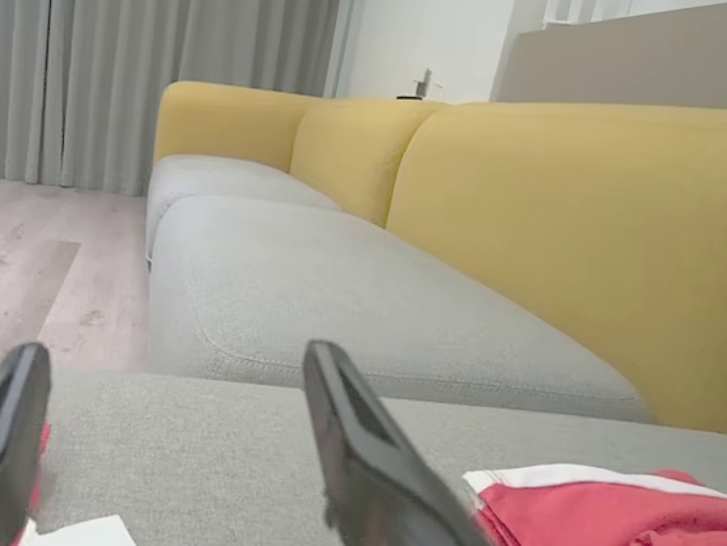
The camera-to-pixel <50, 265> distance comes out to 1.967 m.
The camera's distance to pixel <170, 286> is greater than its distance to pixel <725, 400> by 0.150 m.
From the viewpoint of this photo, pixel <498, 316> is 0.954 m away.
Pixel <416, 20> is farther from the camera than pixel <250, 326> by 1.975 m.
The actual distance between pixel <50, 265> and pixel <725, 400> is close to 1.826 m.
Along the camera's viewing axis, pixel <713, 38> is 1.373 m out.
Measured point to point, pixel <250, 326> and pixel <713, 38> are 1.088 m apart.
